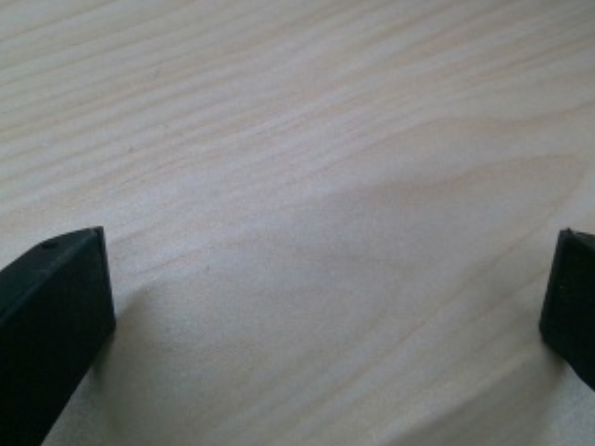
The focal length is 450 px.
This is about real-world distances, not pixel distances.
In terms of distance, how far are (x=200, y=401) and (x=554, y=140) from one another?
11.1 cm

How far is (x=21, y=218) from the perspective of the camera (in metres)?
0.110

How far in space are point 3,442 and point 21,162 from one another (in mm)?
81

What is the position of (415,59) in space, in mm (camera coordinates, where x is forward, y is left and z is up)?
(134, -35, 49)

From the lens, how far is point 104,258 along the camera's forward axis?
8.3cm

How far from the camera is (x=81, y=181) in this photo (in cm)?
11.5

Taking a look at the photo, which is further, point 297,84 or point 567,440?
point 297,84

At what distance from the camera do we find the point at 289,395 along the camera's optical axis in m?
0.094

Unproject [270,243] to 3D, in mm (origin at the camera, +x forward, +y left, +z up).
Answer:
(108, 7, -5)

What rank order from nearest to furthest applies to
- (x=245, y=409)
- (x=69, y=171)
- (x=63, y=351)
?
(x=63, y=351), (x=245, y=409), (x=69, y=171)

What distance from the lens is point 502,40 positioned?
138 mm

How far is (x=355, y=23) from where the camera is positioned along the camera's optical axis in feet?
0.460

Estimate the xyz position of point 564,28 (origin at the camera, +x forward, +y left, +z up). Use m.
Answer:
(0.140, -0.083, 0.060)

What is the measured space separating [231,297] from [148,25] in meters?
0.092

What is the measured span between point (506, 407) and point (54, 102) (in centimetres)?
13.7

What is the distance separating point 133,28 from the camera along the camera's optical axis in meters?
0.139

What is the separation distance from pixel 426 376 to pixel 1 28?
159mm

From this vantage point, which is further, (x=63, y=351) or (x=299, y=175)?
(x=299, y=175)

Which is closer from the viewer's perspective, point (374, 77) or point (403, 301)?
point (403, 301)

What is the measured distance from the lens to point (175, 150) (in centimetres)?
11.9

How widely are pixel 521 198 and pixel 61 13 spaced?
0.486ft

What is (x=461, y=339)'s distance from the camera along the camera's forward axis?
0.099 m

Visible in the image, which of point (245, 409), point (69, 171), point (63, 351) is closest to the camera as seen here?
point (63, 351)
